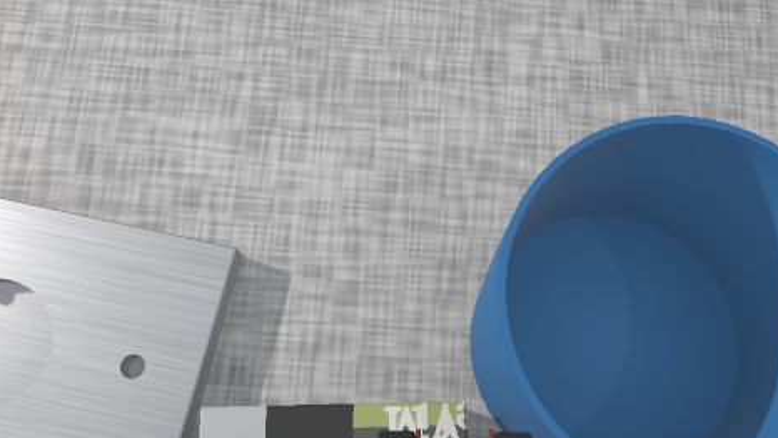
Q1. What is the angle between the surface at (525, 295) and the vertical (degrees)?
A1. roughly 90 degrees

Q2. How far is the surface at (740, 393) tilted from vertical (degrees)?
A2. roughly 2 degrees

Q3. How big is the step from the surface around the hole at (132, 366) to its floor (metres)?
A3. roughly 0.006 meters

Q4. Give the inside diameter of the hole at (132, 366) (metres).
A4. roughly 0.007 meters

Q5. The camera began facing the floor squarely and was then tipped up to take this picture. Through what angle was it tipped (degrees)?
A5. roughly 18 degrees

